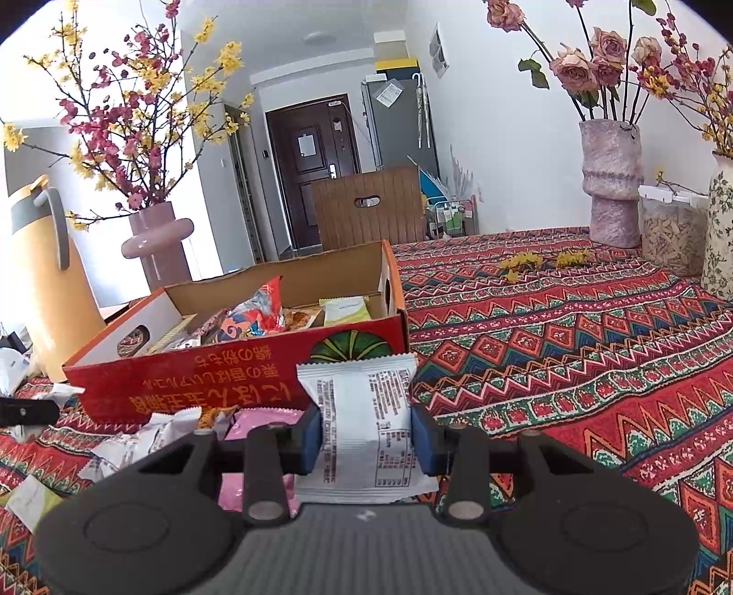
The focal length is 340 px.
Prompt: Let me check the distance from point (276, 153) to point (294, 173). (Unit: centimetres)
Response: Straight line: 40.1 cm.

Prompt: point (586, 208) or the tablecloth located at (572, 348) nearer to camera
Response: That's the tablecloth located at (572, 348).

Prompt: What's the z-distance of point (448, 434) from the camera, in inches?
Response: I'd estimate 3.8 in.

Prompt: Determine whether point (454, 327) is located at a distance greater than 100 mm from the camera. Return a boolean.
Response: true

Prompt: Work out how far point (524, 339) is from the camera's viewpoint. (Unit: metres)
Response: Estimated at 0.280 m.

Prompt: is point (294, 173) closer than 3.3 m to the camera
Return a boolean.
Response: false

